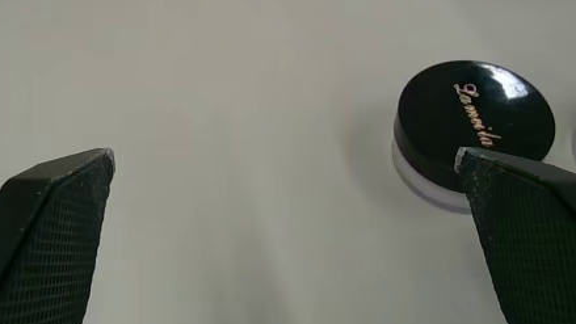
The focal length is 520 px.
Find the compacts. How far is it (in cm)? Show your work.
Pixel: (473, 117)
Endpoints: (399, 172), (528, 82)
Size in the image = √((528 − 399)² + (172 − 82)²) = 157 px
True size ≈ 5.6 cm
Distance from the camera = focal length × true size / size in the image = 520 × 5.6 / 157 = 18.5 cm
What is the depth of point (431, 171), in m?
0.175
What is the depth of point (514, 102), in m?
0.178
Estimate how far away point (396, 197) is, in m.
0.195
